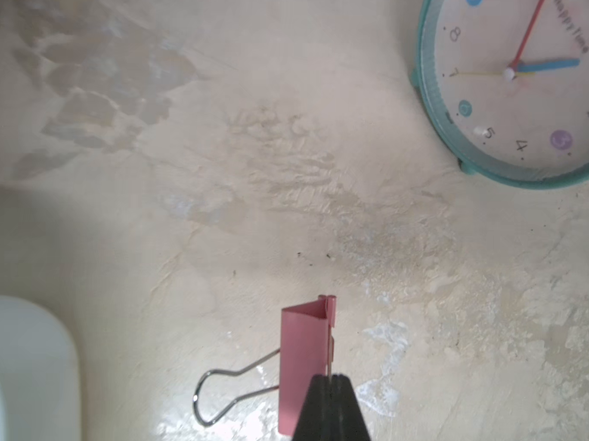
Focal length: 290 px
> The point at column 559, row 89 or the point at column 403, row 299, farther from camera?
The point at column 403, row 299.
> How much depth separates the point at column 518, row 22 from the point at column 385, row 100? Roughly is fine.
Around 8 cm.
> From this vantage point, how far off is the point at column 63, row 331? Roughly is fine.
Around 17 cm.
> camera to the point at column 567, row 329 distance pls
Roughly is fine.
Around 20 cm.
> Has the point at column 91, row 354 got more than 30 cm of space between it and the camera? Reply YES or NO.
NO.
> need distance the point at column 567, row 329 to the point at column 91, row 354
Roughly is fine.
Around 33 cm.
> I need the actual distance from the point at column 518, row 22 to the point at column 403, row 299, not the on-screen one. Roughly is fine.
Around 16 cm.
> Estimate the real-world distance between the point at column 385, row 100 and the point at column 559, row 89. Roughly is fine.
Around 10 cm.
